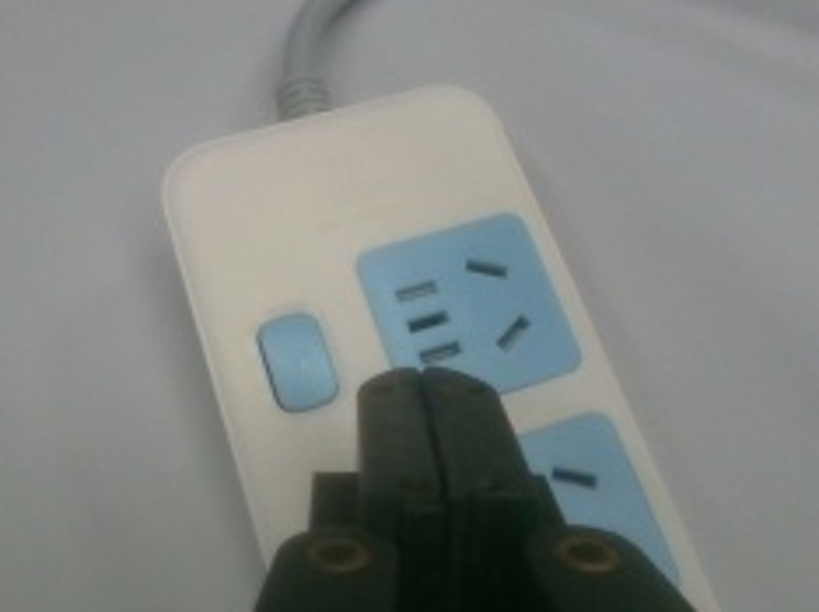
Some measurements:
If the power strip near x=372, y=264 marks the destination, how far should the small blue switch near x=295, y=347 travel left/right, up/down and forward/back as the camera sees it? (Unit: mm) Use signs: + is right and up and forward.
Answer:
[14, 16, 6]
Does the small blue switch measure less than 30 mm in width? Write 1 for yes and 0 for no.
Answer:
1
